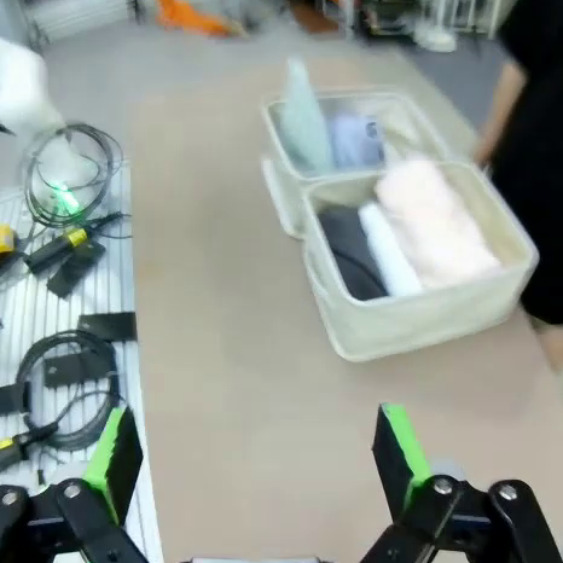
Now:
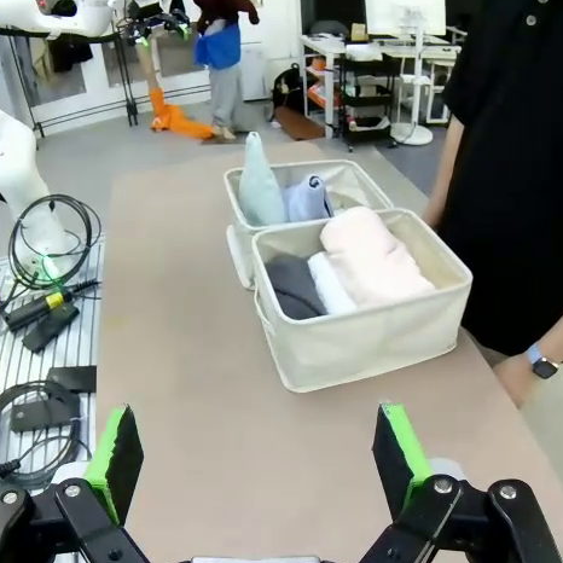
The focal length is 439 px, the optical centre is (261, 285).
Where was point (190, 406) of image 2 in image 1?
[240, 373]
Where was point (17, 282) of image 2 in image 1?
[35, 220]
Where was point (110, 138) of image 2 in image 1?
[116, 38]
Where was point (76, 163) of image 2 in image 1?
[83, 67]
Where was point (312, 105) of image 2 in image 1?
[328, 3]
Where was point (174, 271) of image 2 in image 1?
[211, 213]
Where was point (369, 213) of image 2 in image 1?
[428, 167]
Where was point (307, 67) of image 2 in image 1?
out of view
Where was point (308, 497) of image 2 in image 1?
[362, 471]
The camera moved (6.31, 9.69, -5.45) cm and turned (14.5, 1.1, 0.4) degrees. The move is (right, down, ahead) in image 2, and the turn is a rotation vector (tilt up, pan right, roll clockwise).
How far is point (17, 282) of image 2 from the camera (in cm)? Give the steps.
In image 1: (35, 220)
Lens distortion: too large to triangulate
Depth by eye ≈ 97.9 cm
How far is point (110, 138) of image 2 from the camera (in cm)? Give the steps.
In image 1: (116, 38)
Lens distortion: too large to triangulate
Depth by eye ≈ 381.2 cm
